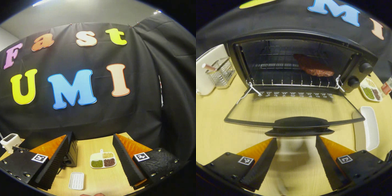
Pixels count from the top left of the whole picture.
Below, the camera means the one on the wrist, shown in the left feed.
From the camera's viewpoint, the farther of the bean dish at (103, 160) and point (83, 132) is point (83, 132).
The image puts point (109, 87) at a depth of 65.9 cm.
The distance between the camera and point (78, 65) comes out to 61.1 cm.
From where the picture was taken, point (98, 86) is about 64.7 cm away.
